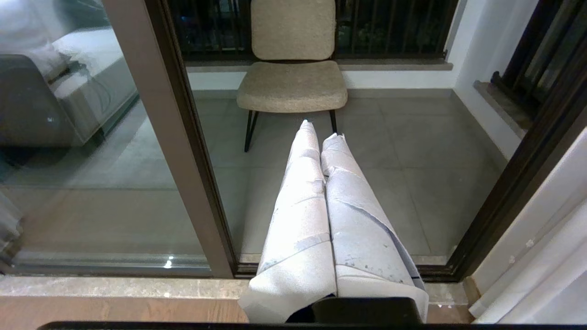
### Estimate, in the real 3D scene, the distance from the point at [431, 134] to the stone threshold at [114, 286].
Approx. 188.0 cm

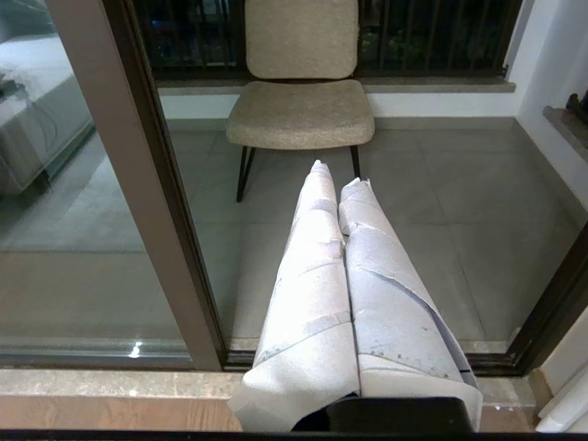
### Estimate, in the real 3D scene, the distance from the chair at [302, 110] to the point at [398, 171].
Approx. 58.6 cm

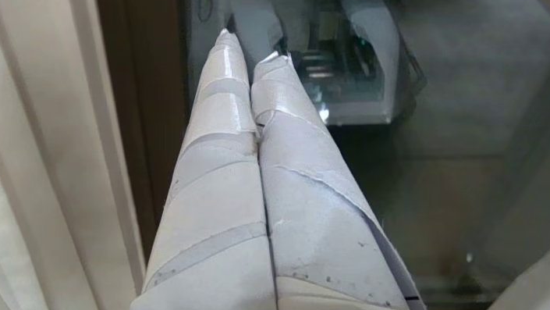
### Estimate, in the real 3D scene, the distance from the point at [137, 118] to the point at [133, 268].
Approx. 29.1 cm

